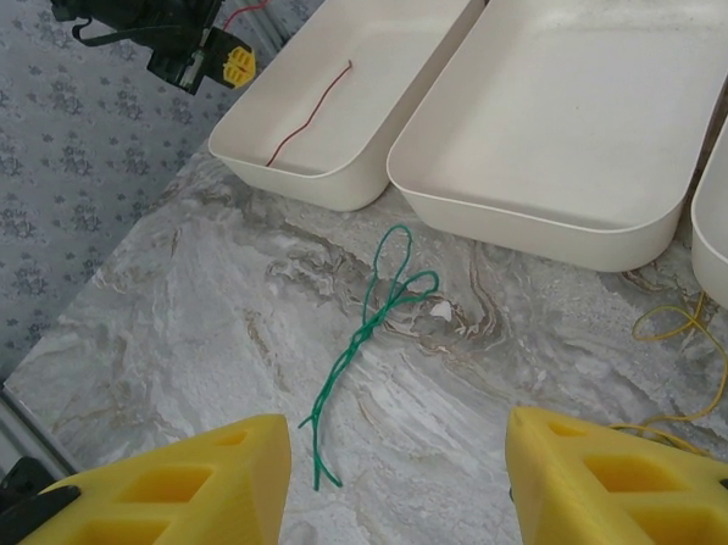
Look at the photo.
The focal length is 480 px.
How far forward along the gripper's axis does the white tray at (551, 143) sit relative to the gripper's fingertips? 0.417 metres
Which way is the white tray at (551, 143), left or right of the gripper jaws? Right
